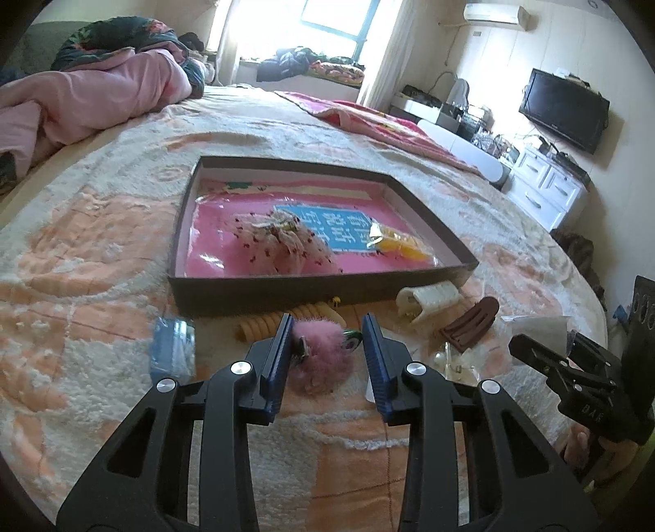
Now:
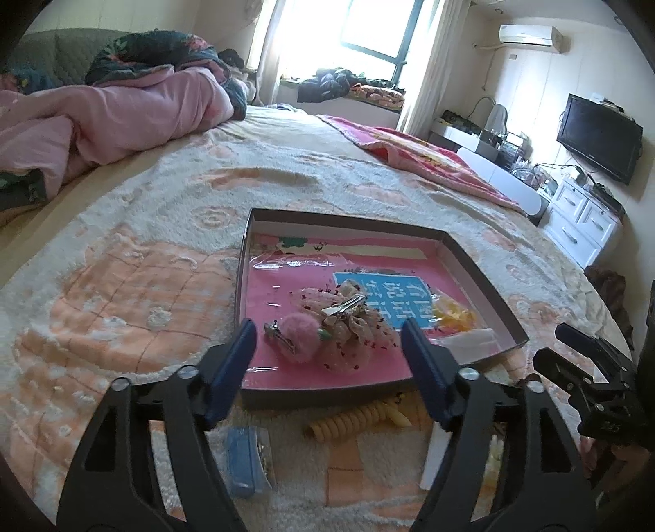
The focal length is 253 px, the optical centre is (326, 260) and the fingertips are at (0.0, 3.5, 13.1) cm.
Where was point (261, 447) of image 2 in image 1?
[187, 338]
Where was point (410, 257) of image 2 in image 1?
[354, 197]
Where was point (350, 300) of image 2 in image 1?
[281, 218]
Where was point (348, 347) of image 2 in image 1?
[282, 262]
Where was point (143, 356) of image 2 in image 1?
[94, 279]
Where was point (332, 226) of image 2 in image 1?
[276, 170]
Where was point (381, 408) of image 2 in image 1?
[313, 307]
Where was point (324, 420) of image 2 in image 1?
[254, 320]
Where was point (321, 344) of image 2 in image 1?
[251, 254]
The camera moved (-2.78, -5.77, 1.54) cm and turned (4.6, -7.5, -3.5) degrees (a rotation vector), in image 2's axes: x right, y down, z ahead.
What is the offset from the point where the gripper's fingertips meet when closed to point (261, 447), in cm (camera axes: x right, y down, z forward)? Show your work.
In image 1: (187, 338)
Lens distortion: too large to triangulate
Depth: about 11.3 cm
Right of the camera: about -3.7 cm
Down from the camera: about 10.7 cm
From the fingertips = (right, down, depth) - fingertips = (-3.7, 10.7, 11.3) - (0.0, 3.5, 13.1) = (-3.7, 7.2, -1.8) cm
Between the fingers? no
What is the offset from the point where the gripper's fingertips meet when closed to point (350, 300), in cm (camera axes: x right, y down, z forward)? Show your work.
In image 1: (281, 218)
Lens distortion: small
Corrected for the turn = (281, 218) rotated by (-4.6, 7.5, 3.5) degrees = (317, 237)
Disparity in y = 237 - 300 = -63 px
Pixels from centre = 237 - 260 = -23 px
Depth = (focal length * move down - pixels from centre * move ahead) / disparity = (253 * (-5.77) - (-23) * 1.54) / (-63) = (-1459.81 - (-35.42)) / (-63) = -1424.39 / (-63) = 22.6 cm
Right of the camera = (x - centre x) * depth / focal length = (350 - 326) * 22.6 / 253 = 2.1 cm
Down from the camera = (y - centre y) * depth / focal length = (300 - 260) * 22.6 / 253 = 3.6 cm
From the fingertips = (right, down, depth) - fingertips = (2.1, 3.6, 22.6) - (0.0, 3.5, 13.1) = (2.1, 0.1, 9.5) cm
Between the fingers? no
